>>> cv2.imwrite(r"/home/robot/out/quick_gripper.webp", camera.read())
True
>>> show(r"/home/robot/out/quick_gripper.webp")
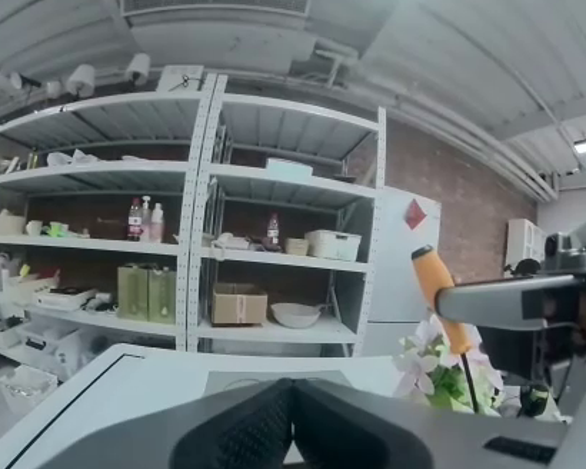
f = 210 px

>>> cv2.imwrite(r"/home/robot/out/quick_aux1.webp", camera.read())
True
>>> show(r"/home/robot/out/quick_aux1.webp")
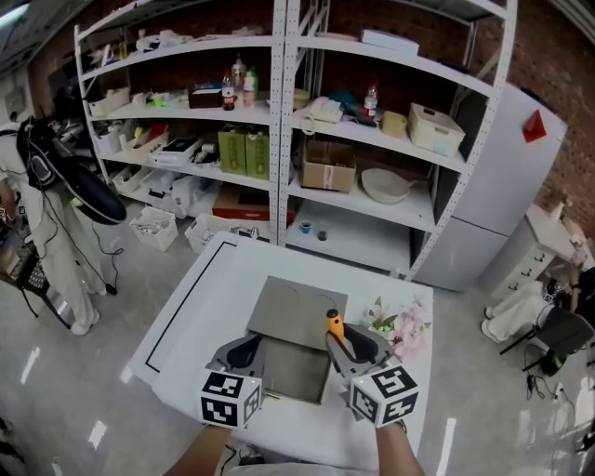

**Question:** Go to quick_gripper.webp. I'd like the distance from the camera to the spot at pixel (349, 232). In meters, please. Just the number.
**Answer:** 1.55

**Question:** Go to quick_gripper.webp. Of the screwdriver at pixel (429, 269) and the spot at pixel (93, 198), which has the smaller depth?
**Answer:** screwdriver at pixel (429, 269)

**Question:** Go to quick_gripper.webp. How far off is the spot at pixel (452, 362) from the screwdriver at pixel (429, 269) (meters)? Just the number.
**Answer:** 0.17

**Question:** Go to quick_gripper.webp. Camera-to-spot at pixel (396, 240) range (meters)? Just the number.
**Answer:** 1.27

